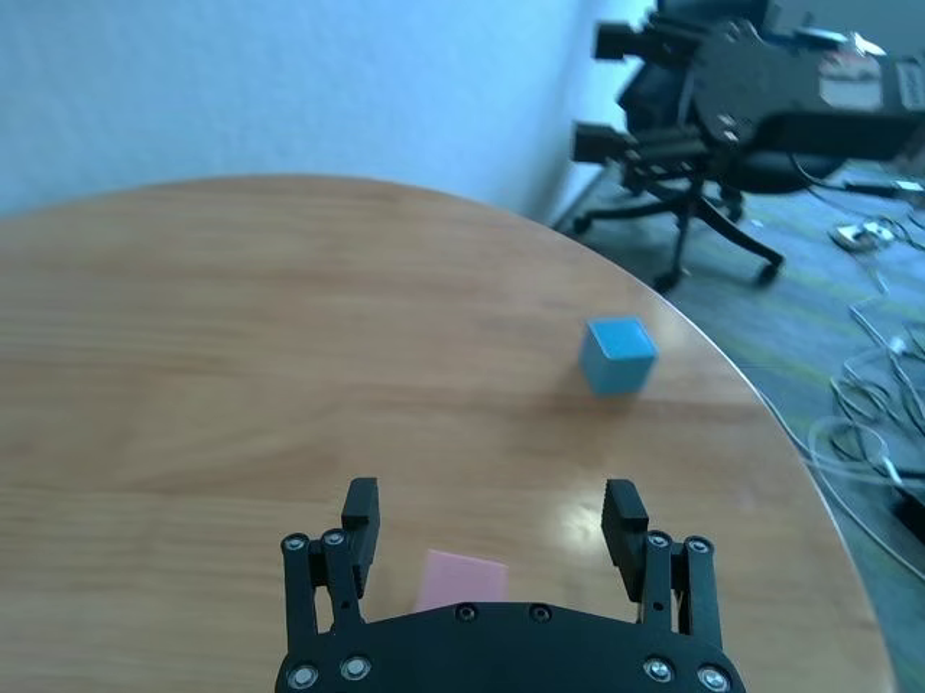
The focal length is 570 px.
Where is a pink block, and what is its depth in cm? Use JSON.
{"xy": [463, 582], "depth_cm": 20.7}
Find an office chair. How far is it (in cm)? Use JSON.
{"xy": [691, 202], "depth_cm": 168.9}
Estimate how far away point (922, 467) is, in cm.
125.9
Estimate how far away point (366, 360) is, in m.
0.329
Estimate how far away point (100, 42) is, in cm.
42.7
